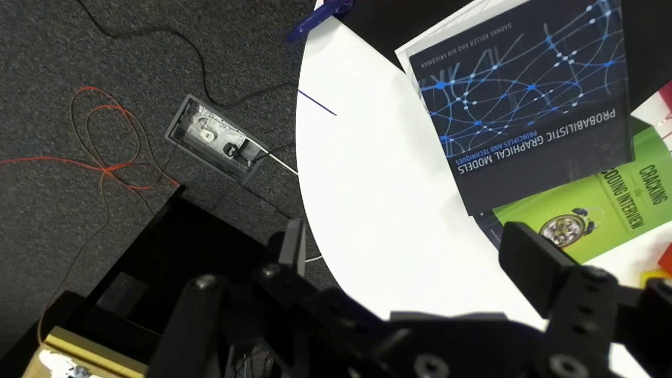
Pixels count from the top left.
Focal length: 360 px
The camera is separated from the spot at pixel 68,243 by 160 centimeters.
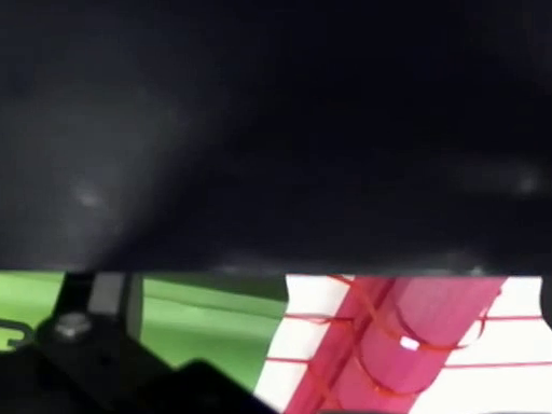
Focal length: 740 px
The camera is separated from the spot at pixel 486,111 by 9 centimeters.
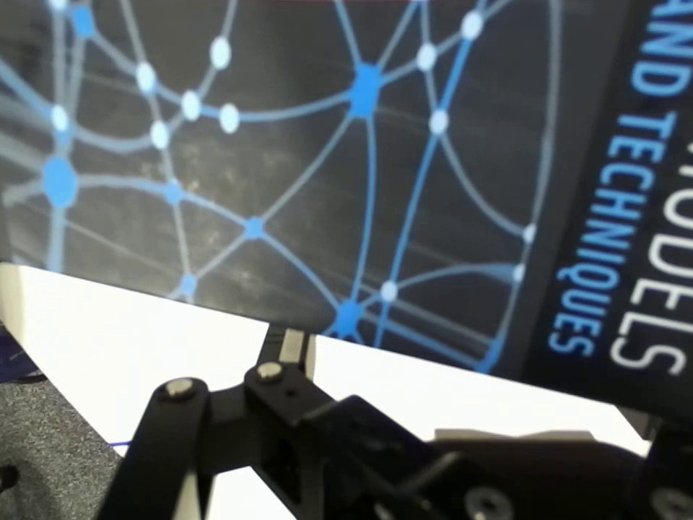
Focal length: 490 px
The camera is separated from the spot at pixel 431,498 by 7 centimeters.
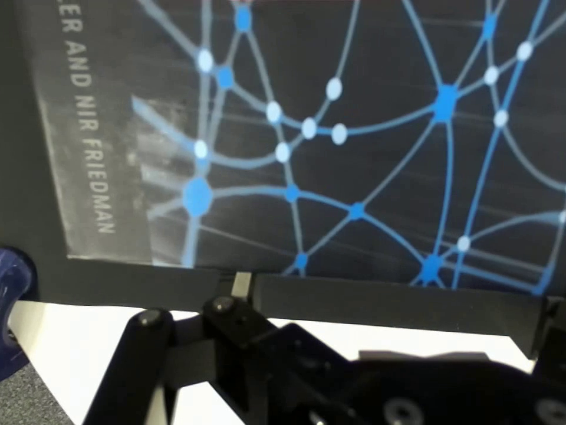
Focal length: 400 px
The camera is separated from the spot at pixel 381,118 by 10 centimeters.
